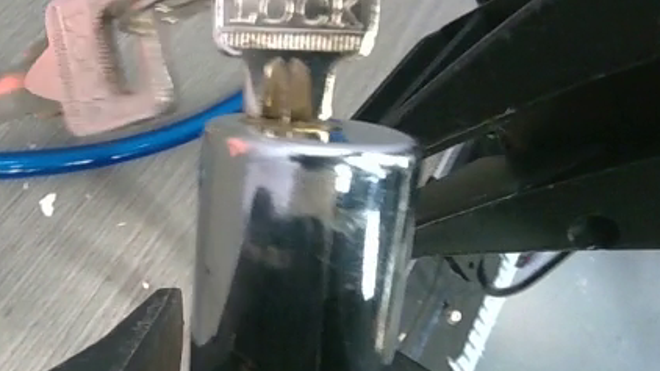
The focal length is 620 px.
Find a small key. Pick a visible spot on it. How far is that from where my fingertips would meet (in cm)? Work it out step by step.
Where the fingertips would meet: pixel (246, 304), depth ≈ 14.9 cm
Small key: pixel (291, 27), depth ≈ 8.5 cm
Ahead = object depth − fingertip depth = 8.5 − 14.9 = -6.4 cm
Right of the fingertips ≈ 0.7 cm
Down from the fingertips ≈ -4.6 cm
Straight-line distance = √(ahead² + right² + down²) = √((-6.4)² + 0.7² + (-4.6)²) = 7.9 cm
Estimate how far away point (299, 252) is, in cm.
7.9
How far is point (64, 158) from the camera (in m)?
0.28
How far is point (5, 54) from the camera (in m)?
0.27
